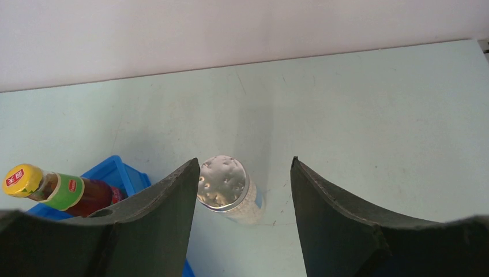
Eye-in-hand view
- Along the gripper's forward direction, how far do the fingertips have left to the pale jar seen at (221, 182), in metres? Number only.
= 0.043
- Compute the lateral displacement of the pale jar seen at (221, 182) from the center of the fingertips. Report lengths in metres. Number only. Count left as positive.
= +0.024
